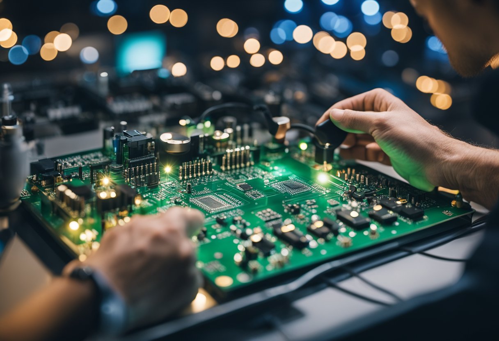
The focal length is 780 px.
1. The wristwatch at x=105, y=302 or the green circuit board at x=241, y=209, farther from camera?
The green circuit board, by depth.
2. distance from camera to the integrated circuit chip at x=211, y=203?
Roughly 72.5 cm from the viewpoint.
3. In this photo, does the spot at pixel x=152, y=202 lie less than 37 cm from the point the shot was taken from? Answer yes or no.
No
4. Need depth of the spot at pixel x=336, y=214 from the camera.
That's 71.0 cm.
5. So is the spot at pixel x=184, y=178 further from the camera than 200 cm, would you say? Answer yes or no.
No
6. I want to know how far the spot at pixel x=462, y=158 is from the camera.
The depth is 76.4 cm.
